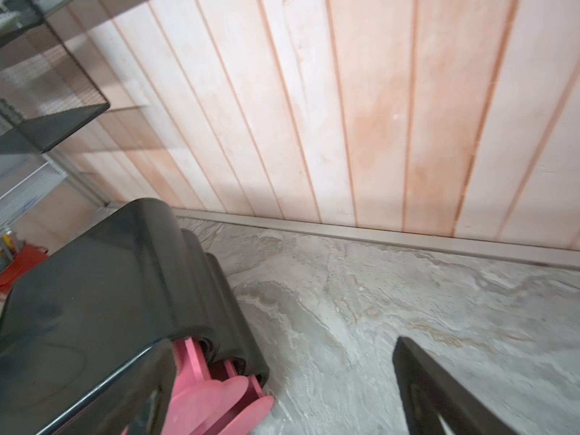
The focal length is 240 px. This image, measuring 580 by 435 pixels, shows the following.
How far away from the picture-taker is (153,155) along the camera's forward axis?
52.0 cm

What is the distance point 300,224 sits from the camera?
45.4 cm

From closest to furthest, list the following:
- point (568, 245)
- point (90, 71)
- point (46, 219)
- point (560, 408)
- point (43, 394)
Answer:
point (43, 394)
point (560, 408)
point (568, 245)
point (90, 71)
point (46, 219)

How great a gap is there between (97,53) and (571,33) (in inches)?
22.16

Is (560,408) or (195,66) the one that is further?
(195,66)

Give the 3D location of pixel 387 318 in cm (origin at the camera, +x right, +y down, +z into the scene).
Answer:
(12.1, 11.7, 30.5)

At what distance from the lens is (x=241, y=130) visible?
1.268 feet

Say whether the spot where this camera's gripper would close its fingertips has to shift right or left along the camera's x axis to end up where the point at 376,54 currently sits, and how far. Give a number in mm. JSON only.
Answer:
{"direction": "right", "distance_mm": 87}

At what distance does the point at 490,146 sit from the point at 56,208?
36.57 inches

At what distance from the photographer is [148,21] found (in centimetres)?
30.8

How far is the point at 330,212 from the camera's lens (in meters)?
0.433

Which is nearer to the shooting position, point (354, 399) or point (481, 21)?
point (481, 21)

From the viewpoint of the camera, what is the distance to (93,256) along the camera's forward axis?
0.898 feet

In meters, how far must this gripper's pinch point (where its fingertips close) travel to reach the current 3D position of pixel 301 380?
0.239

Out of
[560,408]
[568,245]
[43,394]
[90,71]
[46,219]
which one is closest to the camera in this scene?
[43,394]

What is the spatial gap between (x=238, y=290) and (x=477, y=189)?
36.0 centimetres

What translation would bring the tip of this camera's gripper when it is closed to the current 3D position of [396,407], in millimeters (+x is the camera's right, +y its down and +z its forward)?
(109, 132, 156)

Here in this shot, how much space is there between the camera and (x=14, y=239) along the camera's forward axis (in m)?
0.460

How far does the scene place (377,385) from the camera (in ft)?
0.878

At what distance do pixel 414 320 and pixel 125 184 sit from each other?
74.8cm

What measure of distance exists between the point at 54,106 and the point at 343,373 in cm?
71.4

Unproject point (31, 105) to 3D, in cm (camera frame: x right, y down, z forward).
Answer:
(-57.1, -23.0, 52.5)

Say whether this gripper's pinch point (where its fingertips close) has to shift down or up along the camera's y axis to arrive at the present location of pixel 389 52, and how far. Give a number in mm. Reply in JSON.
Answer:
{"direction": "up", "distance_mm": 199}

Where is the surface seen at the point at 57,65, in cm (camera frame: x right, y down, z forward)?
(-40.2, -24.5, 41.0)

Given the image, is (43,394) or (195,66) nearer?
(43,394)

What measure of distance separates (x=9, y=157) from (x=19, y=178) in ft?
0.146

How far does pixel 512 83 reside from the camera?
21.5cm
